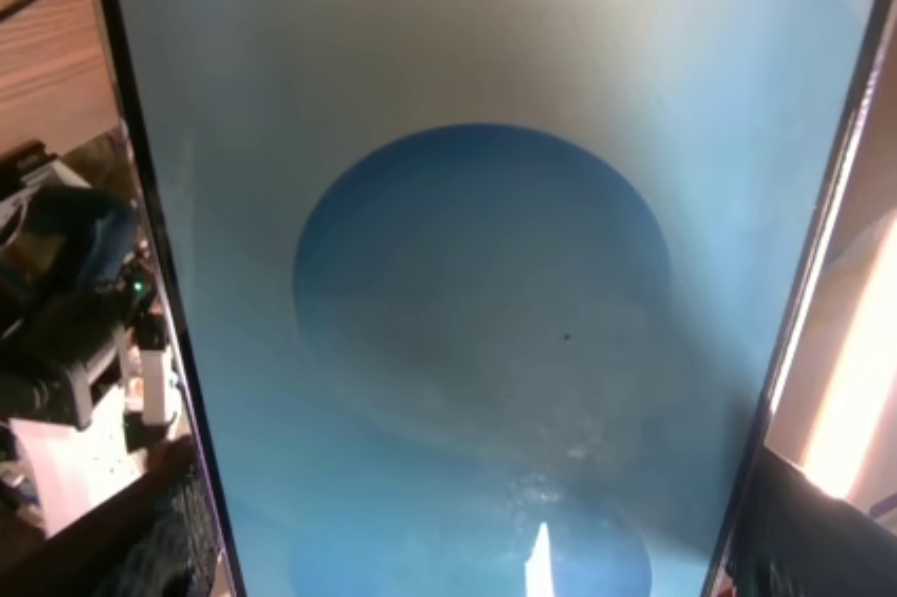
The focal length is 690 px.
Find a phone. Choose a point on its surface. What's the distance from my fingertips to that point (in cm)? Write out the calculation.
Where the fingertips would meet: at (467, 475), depth ≈ 9.5 cm
Phone: at (494, 70), depth ≈ 6.3 cm
Ahead = object depth - fingertip depth = 6.3 - 9.5 = -3.2 cm
Right of the fingertips ≈ 0.3 cm
Down from the fingertips ≈ -4.9 cm
Distance = sqrt(ahead^2 + right^2 + down^2) = sqrt((-3.2)^2 + 0.3^2 + (-4.9)^2) = 5.9 cm
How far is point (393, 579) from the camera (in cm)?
9.0
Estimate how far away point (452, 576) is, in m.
0.090
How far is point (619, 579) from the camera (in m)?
0.090
